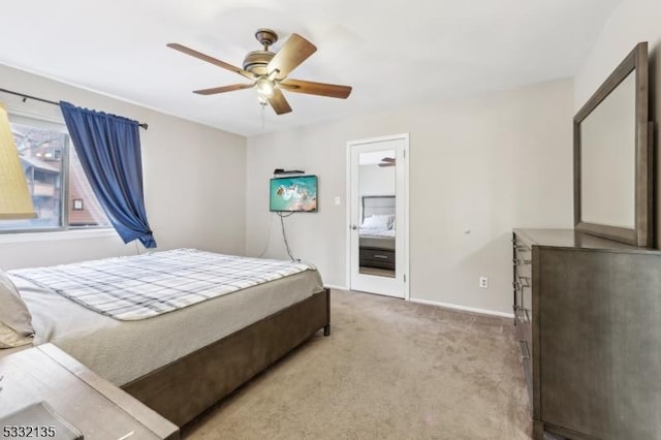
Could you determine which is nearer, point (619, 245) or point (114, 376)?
point (114, 376)

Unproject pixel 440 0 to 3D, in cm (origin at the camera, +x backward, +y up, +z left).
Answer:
(-184, 137, -69)

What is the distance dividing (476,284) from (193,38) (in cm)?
355

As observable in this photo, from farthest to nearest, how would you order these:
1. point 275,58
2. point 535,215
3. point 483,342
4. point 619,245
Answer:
point 535,215 → point 483,342 → point 275,58 → point 619,245

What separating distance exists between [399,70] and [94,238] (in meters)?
3.63

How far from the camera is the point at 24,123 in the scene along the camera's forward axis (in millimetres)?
2764

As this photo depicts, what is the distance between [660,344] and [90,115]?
15.1 feet

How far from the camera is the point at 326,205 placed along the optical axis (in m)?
4.31

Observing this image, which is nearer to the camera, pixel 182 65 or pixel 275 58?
pixel 275 58

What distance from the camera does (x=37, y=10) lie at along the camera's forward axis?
1956 mm

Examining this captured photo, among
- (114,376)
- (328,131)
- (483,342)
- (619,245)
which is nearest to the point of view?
(114,376)

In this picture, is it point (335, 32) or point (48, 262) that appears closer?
point (335, 32)

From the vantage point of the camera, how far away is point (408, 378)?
201 cm

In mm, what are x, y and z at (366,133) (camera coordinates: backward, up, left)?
(-3965, 1160, -479)

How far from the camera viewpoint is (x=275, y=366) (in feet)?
7.08

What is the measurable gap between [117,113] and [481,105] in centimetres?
412

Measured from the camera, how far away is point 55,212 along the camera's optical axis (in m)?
3.00

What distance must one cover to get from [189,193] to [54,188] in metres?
1.43

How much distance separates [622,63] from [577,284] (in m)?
1.29

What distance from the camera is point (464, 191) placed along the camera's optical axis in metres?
3.34

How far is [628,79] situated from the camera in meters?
1.61

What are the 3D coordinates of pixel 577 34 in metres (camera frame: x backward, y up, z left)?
(-2.20, 1.38, -1.85)

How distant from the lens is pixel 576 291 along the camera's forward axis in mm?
1388
